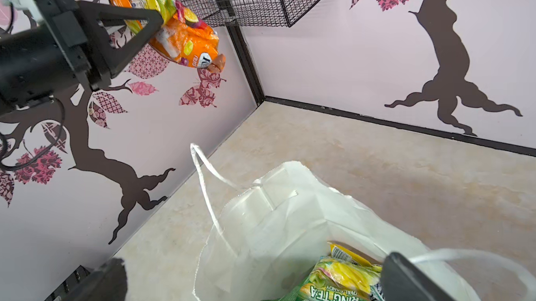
- how far is the hand from the bag seen at [275, 229] at the finger tips
- Approx. 283mm
- is it lined up with the packet seen at [186, 39] within 50mm or not
True or false?
- False
- How much approach distance remains between the fingertips and the packet seen at [186, 39]?
- Approx. 250mm
